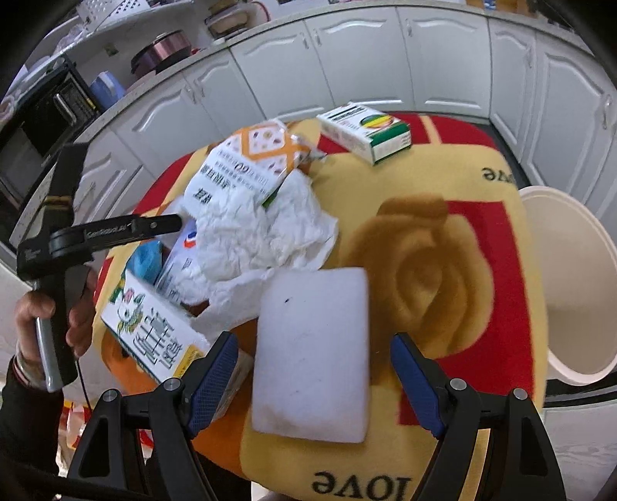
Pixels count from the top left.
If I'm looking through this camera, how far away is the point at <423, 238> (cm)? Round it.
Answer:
Approx. 15cm
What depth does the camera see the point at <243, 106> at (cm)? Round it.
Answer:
Approx. 107cm
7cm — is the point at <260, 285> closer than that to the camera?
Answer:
No
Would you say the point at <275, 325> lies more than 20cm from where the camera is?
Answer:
No
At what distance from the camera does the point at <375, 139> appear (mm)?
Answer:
Approx. 178mm
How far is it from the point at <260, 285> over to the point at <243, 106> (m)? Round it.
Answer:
Approx. 1.39m
